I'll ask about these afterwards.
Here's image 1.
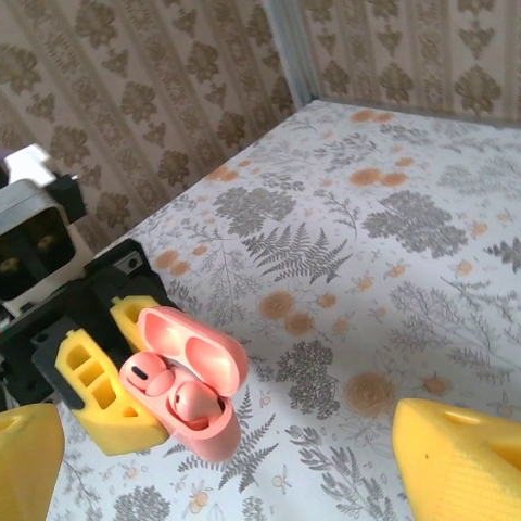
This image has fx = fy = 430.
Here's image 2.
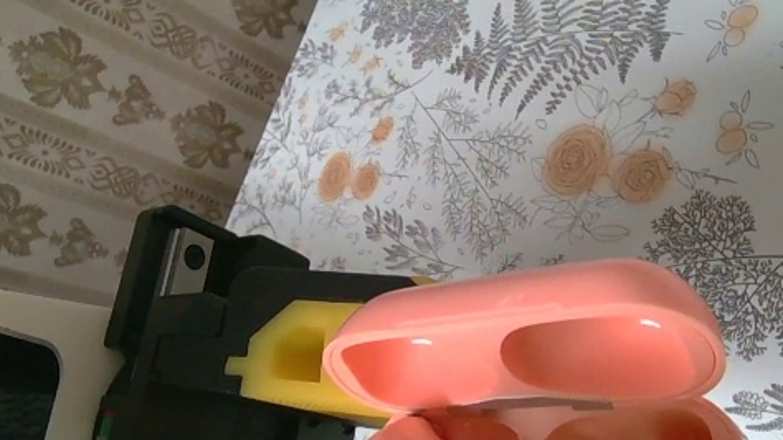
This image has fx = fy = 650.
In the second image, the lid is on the right.
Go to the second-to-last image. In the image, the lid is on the left.
